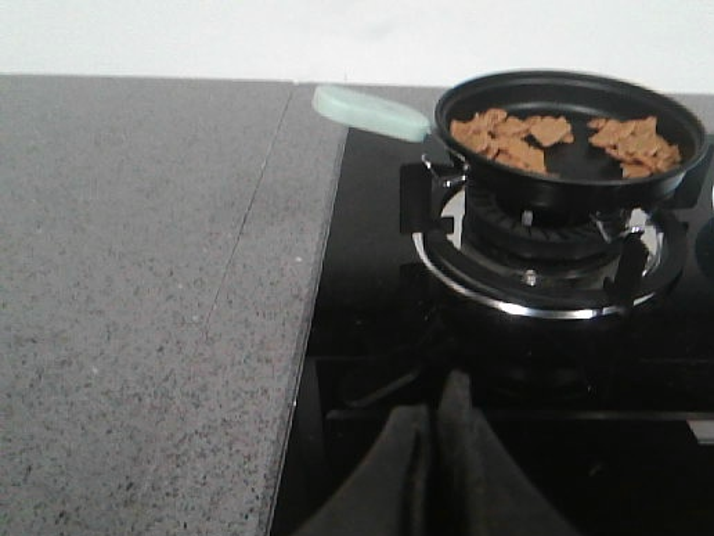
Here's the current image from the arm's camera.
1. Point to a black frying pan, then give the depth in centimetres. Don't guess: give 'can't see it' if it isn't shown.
<570, 155>, 42.4 cm
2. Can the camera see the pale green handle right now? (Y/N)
Y.
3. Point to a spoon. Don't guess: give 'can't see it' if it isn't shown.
can't see it
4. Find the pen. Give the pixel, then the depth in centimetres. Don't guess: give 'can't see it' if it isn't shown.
can't see it
